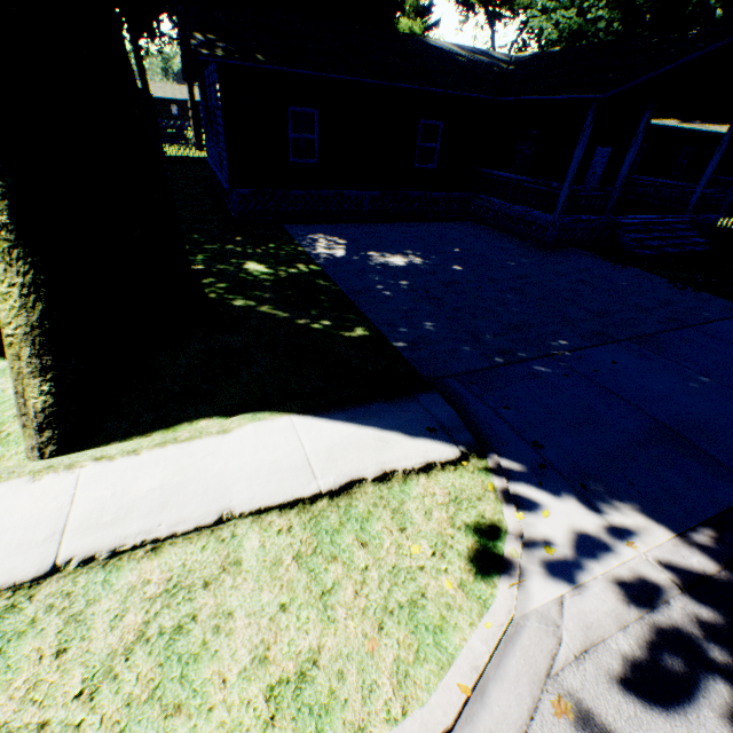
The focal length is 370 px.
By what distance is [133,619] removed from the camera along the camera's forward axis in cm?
269

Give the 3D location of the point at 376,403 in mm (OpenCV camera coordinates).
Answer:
(133, 507, 4988)

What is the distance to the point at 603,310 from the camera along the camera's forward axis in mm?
8648

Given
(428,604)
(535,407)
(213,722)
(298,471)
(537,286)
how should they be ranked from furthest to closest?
(537,286) → (535,407) → (298,471) → (428,604) → (213,722)

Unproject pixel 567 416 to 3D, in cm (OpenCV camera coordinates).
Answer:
(280, 70, 511)

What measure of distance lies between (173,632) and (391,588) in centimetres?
164

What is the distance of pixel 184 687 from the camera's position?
239 cm

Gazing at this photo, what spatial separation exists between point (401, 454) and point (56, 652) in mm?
3202

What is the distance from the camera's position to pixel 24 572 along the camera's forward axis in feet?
9.53

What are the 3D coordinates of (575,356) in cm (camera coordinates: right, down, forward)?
(381, -18, 668)

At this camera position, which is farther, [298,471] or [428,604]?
[298,471]

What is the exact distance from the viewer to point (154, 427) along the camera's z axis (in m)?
4.44

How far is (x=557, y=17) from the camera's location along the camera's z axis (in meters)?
35.1

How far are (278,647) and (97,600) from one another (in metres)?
1.43

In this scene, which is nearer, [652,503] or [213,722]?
[213,722]

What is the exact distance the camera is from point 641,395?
224 inches

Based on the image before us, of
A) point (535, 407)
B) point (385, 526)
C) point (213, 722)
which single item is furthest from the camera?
point (535, 407)

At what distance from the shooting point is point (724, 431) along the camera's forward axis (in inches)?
201

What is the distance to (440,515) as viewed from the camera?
11.8 ft

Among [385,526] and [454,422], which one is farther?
[454,422]

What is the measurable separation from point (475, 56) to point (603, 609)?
21252 mm

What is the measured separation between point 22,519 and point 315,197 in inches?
519

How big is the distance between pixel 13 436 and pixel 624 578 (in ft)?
21.3
